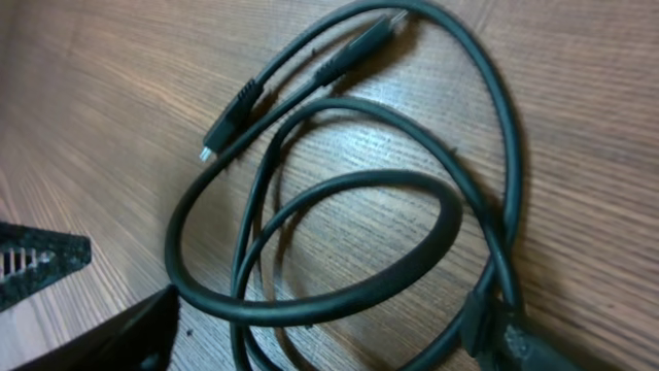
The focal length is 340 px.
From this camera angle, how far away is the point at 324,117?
0.16m

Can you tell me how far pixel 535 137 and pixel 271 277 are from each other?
0.13 m

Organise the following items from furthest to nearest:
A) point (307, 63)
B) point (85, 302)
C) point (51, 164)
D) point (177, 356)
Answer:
point (51, 164) > point (85, 302) > point (177, 356) > point (307, 63)

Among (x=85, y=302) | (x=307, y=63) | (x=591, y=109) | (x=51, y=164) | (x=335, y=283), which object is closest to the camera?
(x=591, y=109)

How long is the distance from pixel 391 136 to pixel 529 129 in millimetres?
50

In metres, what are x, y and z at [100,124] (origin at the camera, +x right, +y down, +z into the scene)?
(-0.196, -0.052, 0.287)

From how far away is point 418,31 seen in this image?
0.14 metres

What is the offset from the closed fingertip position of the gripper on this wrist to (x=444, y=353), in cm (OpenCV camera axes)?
(4.1, 2.4, 2.0)

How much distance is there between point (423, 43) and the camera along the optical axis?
137 mm

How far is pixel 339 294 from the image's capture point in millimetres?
69

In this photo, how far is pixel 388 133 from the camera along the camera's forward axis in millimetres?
140

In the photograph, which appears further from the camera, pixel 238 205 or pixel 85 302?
pixel 85 302

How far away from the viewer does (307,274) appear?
0.15 meters

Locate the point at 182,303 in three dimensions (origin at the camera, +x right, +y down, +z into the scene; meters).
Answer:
(-0.085, 0.070, 0.196)

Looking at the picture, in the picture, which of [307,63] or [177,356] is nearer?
[307,63]

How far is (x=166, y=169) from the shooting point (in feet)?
0.73

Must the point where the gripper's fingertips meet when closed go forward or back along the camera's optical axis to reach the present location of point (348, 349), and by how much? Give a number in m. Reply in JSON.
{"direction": "forward", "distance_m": 0.042}

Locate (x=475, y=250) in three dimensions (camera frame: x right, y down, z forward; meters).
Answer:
(0.052, 0.023, 0.116)

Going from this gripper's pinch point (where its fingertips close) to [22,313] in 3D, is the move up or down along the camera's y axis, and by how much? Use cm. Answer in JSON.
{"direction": "down", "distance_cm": 9.1}

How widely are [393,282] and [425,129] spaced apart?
0.08 m

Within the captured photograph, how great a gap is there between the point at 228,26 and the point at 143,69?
9.6cm

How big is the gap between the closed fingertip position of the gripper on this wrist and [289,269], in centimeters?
6.5

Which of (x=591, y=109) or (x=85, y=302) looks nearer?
(x=591, y=109)

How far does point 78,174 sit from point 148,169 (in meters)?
0.12

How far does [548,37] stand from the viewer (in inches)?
4.45

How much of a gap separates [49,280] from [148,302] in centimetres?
13.8

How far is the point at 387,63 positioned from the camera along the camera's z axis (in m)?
0.14
